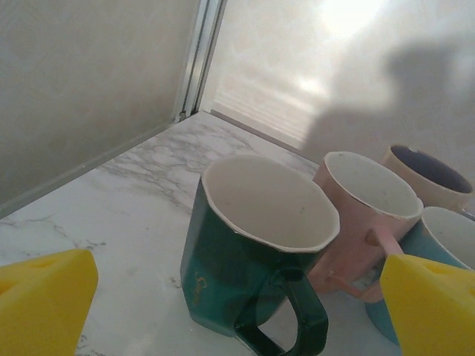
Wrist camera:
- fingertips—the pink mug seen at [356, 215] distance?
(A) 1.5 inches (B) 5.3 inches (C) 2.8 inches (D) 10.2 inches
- B
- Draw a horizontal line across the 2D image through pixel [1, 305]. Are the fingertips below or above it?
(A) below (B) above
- B
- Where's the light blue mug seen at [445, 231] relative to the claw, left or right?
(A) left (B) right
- B
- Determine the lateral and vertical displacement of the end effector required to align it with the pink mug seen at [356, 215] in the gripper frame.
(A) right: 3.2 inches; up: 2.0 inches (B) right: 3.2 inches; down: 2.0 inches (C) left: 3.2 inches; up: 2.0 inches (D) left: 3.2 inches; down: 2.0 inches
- B
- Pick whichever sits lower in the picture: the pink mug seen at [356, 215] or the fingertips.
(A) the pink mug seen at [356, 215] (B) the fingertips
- B
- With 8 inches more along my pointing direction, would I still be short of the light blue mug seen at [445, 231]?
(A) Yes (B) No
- B
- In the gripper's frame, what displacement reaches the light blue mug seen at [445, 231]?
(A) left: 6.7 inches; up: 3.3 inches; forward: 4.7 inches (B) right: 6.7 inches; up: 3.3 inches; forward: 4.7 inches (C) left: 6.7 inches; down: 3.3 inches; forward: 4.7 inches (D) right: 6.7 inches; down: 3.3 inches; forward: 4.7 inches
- D
